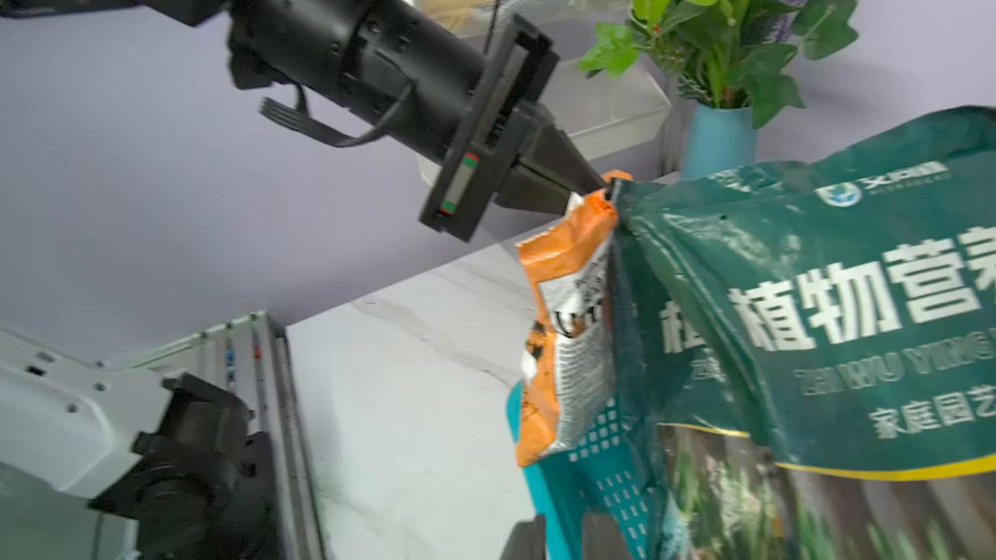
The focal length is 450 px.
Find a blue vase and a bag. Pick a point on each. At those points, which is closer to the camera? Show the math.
Blue vase: at (722, 134), depth: about 51.3 cm
Bag: at (900, 296), depth: about 19.4 cm
Compare the depths: 19.4 < 51.3
Answer: bag
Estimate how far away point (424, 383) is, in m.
0.520
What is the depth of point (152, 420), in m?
0.296
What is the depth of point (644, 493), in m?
0.274
